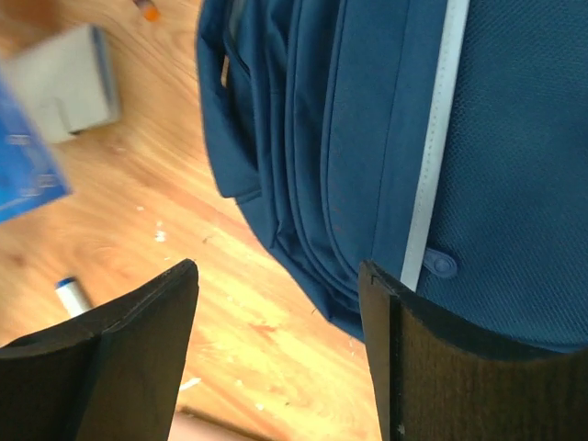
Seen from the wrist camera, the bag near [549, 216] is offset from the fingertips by 5.0 inches right.
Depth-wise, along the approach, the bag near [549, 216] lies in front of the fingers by 1.5 inches.
